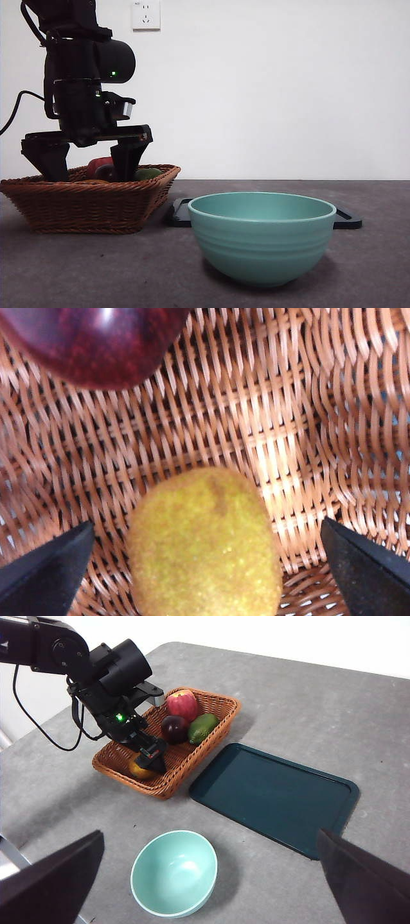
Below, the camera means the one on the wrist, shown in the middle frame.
how much left or right till im lined up with the fruit located at x=203, y=545 -> Left: 0.1 in.
